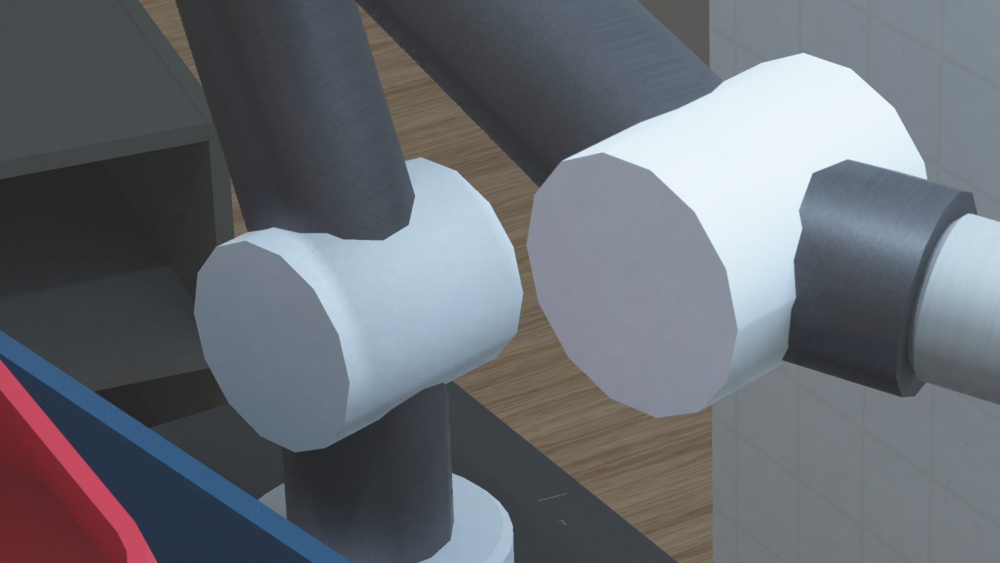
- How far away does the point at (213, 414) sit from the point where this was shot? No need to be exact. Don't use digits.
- one hundred seventy-two centimetres
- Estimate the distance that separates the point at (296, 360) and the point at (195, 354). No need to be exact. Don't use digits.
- seventy-three centimetres
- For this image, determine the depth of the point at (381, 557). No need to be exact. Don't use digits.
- one hundred fifty-three centimetres
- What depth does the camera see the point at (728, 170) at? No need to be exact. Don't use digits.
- one hundred eighteen centimetres
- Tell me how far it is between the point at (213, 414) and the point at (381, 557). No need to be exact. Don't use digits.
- twenty-one centimetres
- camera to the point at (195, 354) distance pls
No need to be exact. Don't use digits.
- two hundred twenty-one centimetres
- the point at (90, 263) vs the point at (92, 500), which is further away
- the point at (90, 263)
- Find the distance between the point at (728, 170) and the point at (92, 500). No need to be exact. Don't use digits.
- twenty-two centimetres
